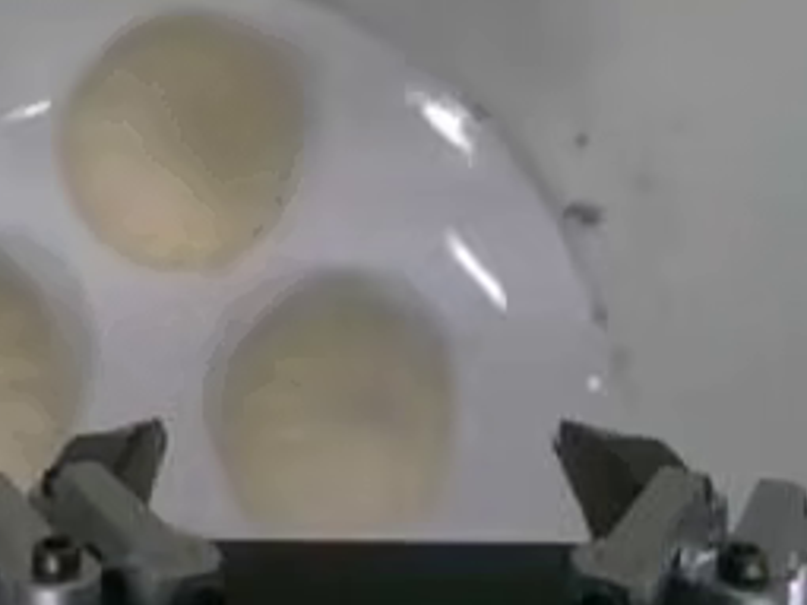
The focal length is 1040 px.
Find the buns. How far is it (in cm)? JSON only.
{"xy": [191, 137], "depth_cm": 33.5}
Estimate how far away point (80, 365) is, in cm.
32.3
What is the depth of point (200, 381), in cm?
33.2
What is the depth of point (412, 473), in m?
0.342
